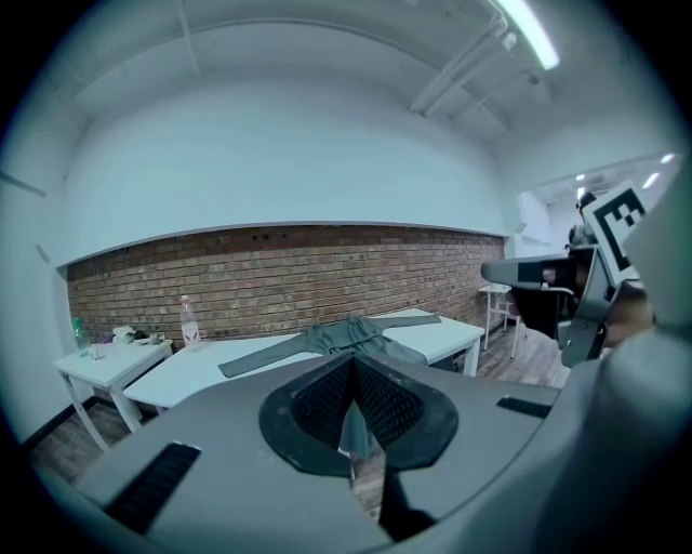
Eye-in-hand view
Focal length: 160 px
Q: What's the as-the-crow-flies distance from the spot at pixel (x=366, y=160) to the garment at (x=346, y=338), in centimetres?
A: 120.3 cm
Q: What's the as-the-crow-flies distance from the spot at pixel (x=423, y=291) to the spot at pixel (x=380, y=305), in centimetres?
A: 45.6 cm
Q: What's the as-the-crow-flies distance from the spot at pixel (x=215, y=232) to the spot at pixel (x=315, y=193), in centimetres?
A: 70.1 cm
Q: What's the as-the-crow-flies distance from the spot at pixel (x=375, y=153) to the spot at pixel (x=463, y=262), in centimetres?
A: 142.3 cm
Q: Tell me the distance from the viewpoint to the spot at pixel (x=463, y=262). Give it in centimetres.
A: 158.9 cm
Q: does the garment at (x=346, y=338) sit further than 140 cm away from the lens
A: no
